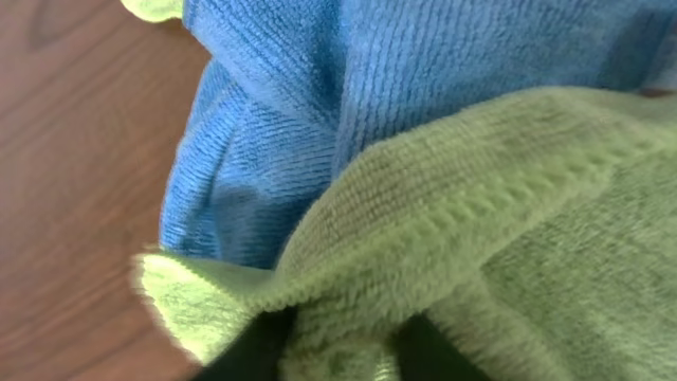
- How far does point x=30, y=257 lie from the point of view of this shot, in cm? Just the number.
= 20.9
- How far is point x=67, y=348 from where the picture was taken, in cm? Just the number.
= 19.2
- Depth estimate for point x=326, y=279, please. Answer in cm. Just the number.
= 7.1
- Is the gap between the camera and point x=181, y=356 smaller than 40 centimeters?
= Yes.
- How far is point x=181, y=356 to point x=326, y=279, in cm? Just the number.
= 13.3
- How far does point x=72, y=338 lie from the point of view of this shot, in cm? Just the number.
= 19.1
